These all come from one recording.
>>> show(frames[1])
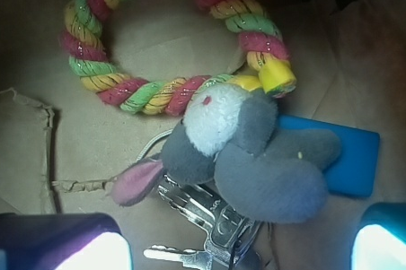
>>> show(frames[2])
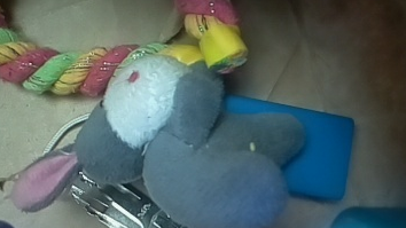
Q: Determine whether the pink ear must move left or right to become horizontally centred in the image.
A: Right.
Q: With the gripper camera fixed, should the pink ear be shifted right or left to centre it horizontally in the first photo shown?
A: Right.
